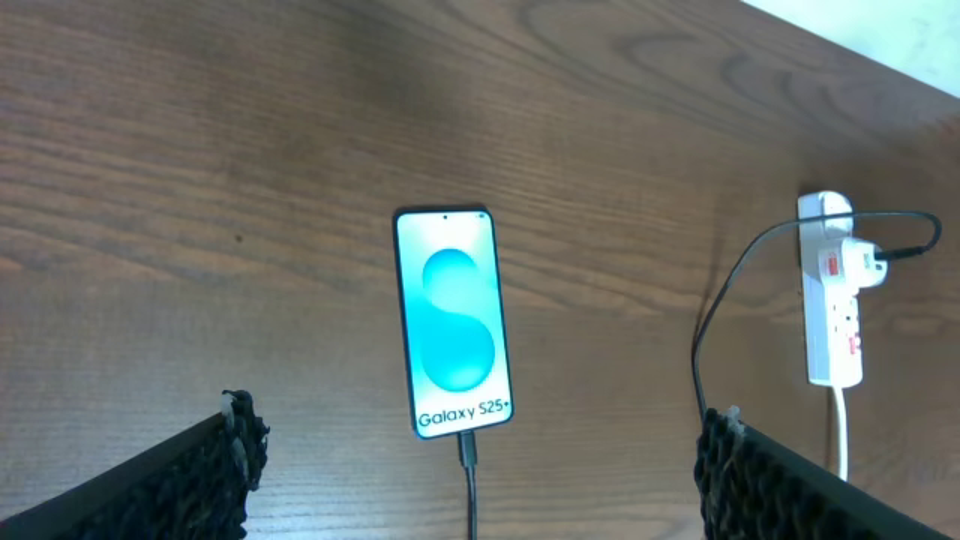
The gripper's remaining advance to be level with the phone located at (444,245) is 0.249 m.
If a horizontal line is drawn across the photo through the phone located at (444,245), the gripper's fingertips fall below it.
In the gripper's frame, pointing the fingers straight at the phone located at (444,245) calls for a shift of 0.028 m to the left and 0.064 m down.
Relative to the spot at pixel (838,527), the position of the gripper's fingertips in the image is higher.
